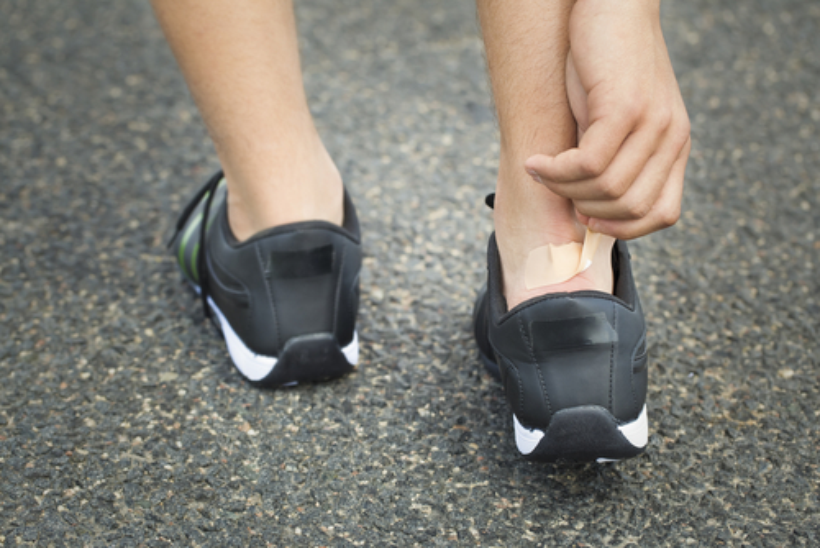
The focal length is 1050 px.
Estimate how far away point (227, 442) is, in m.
0.601
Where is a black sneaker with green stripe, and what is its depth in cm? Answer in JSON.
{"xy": [274, 289], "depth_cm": 61.7}
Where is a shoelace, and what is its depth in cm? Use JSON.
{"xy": [202, 233], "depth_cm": 66.2}
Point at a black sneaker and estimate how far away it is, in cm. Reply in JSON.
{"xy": [569, 366], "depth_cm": 55.3}
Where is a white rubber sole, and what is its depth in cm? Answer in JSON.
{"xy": [261, 361], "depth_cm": 62.6}
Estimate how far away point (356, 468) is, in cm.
58.8
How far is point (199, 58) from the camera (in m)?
0.596
